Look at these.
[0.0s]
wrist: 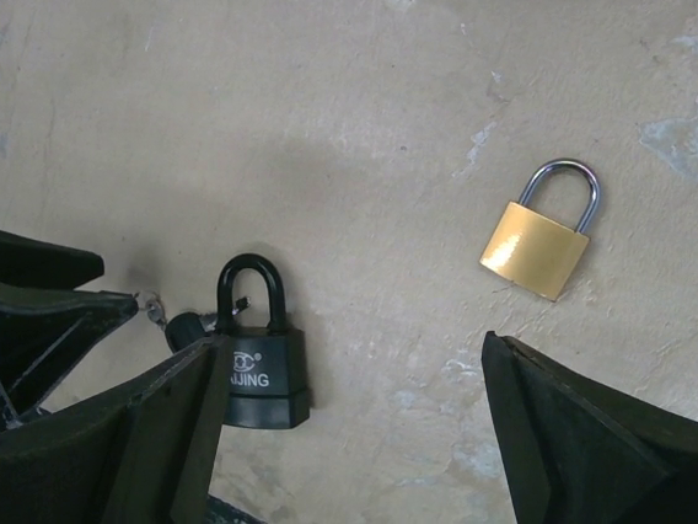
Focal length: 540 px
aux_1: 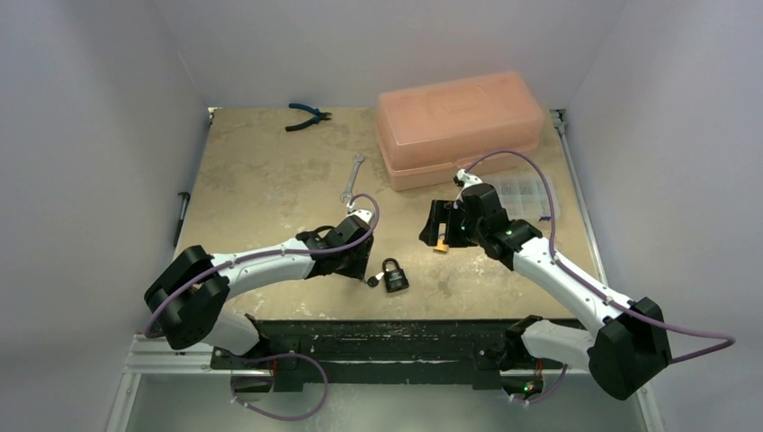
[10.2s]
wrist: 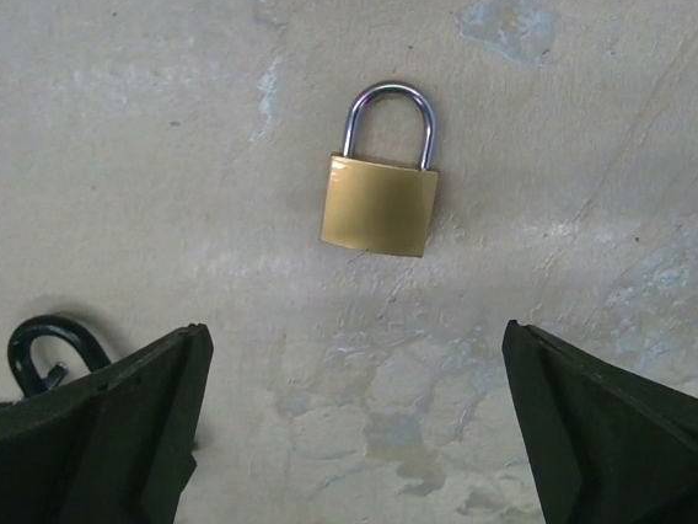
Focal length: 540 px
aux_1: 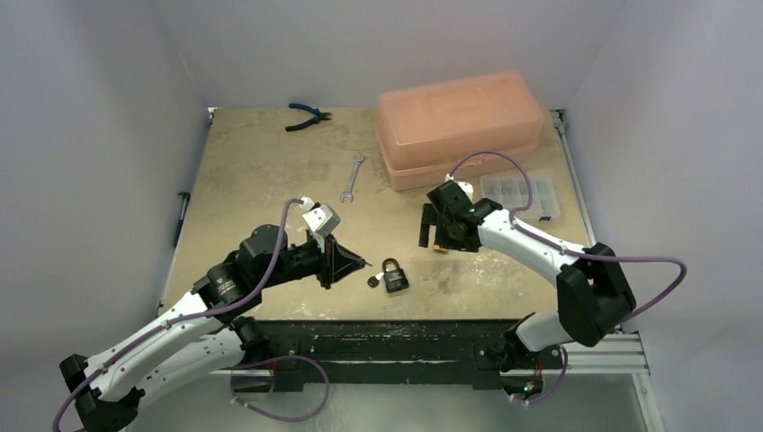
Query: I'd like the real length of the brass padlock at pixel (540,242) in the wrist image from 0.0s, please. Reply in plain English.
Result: Tip to tip, the brass padlock at pixel (540,242) in the wrist image from 0.0s measures about 2.3 inches.
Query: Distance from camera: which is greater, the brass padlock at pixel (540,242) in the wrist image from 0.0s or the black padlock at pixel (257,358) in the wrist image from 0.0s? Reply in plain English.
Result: Out of the brass padlock at pixel (540,242) in the wrist image from 0.0s and the black padlock at pixel (257,358) in the wrist image from 0.0s, the one further from the camera is the black padlock.
